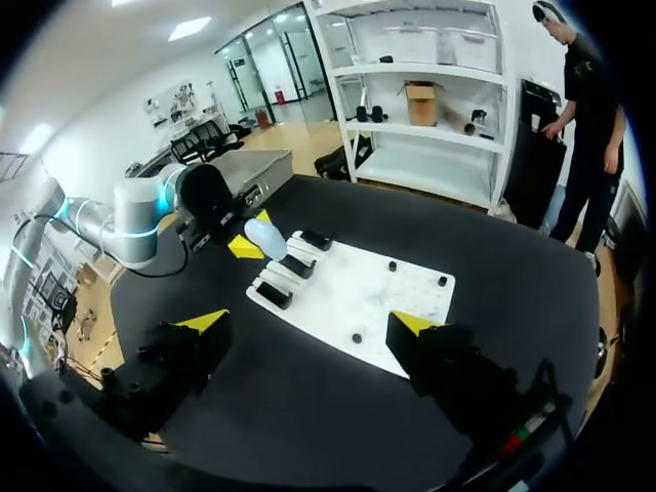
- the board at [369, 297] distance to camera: 0.289 m.
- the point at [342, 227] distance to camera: 0.407 m.
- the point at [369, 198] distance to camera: 0.448 m.
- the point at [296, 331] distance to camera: 0.283 m.
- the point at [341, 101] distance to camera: 1.298 m.
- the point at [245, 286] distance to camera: 0.359 m.
